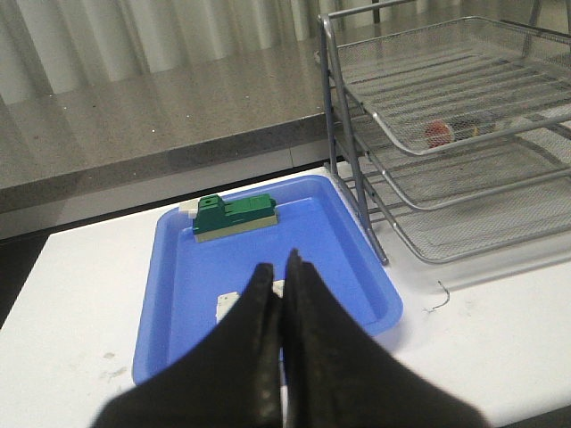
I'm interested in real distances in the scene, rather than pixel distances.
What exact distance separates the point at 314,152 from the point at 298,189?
112 millimetres

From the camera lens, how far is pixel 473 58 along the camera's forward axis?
0.618m

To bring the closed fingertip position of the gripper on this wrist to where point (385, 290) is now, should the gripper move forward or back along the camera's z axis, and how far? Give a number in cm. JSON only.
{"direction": "forward", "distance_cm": 31.3}

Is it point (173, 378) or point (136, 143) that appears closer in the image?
point (173, 378)

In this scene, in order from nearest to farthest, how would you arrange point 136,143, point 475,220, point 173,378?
point 173,378, point 475,220, point 136,143

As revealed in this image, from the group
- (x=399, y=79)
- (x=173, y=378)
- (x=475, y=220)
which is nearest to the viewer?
(x=173, y=378)

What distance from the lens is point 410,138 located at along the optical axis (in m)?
0.429

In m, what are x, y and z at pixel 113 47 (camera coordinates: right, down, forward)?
(-0.448, -0.386, 1.155)

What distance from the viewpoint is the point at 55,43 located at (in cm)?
112.5

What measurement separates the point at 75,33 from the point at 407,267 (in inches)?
40.96

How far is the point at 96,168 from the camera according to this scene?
683mm

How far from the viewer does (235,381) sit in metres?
0.060

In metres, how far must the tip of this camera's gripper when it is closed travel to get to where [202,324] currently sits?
0.381

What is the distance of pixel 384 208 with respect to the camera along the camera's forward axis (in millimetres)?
478

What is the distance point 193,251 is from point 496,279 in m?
0.370

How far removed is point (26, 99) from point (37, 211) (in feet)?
2.091

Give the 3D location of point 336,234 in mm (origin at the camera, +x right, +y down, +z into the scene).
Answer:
(65, 50, 561)

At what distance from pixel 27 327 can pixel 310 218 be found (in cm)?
37.3

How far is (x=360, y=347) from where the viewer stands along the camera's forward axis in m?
0.073

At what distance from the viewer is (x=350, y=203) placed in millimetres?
611

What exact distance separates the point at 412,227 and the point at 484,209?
9.2 centimetres

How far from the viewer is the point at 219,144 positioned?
700 millimetres

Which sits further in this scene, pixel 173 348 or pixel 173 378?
pixel 173 348

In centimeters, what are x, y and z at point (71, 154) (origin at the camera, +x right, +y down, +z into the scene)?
(-36.0, -7.0, 74.6)

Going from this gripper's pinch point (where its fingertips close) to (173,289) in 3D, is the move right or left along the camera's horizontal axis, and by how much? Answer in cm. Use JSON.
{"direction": "left", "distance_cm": 13.5}

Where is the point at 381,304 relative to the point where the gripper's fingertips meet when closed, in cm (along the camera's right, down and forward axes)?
(9.3, 7.2, 31.1)

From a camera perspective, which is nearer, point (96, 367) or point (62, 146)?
point (96, 367)
